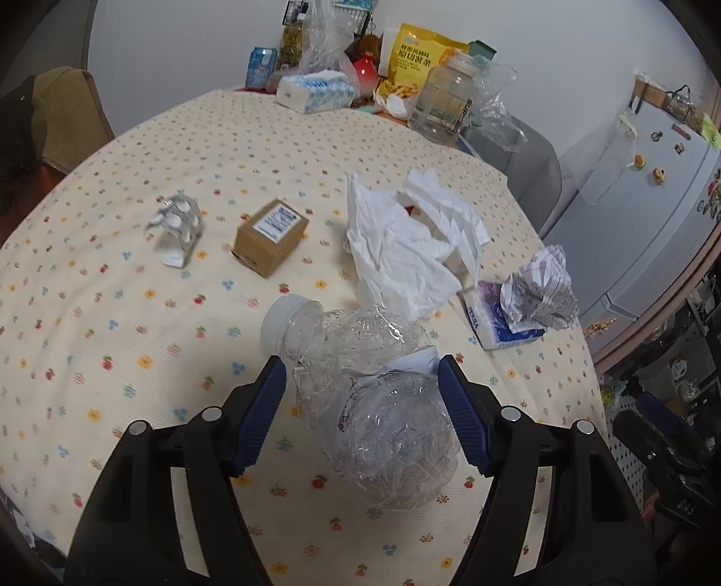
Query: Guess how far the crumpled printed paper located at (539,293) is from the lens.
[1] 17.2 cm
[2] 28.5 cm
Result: 1
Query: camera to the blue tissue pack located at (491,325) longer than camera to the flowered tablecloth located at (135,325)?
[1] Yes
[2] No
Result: 1
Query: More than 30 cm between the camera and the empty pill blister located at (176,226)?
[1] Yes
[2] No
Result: 2
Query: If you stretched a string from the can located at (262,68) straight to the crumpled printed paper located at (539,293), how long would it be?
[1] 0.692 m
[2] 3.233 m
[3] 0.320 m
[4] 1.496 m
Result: 1
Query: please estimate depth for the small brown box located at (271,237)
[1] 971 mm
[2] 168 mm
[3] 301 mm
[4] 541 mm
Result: 2
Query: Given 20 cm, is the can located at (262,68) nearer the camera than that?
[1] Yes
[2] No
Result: 2
